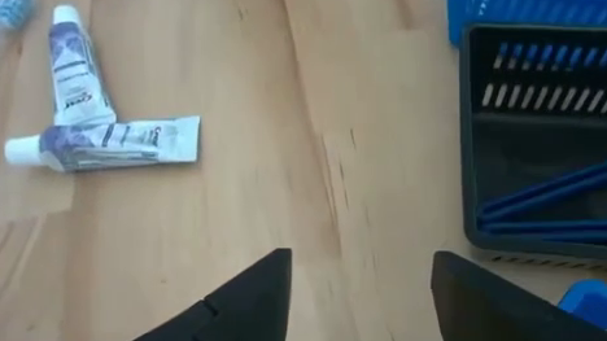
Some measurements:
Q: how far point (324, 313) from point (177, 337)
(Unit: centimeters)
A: approx. 13.8 cm
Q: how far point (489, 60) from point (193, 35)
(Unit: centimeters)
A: approx. 19.0 cm
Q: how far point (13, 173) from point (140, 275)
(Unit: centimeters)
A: approx. 10.9 cm
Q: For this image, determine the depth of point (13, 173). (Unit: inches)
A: approx. 9.9 in
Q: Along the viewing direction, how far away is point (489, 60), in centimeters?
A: approx. 20.3 cm
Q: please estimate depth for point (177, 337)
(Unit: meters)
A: approx. 0.061 m
